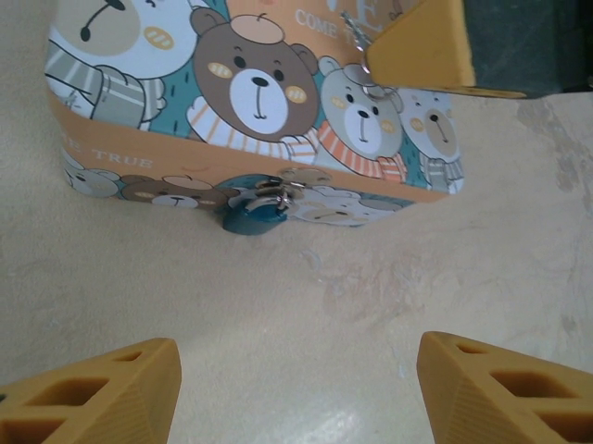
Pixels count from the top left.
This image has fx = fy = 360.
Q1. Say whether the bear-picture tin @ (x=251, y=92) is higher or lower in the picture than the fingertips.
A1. higher

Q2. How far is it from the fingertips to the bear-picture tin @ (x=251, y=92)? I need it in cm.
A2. 8.7

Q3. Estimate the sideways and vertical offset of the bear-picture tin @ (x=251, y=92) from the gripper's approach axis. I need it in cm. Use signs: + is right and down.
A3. -1.6, -5.6

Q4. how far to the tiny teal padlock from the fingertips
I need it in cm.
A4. 8.6

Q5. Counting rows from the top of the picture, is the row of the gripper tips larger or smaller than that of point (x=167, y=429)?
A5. smaller

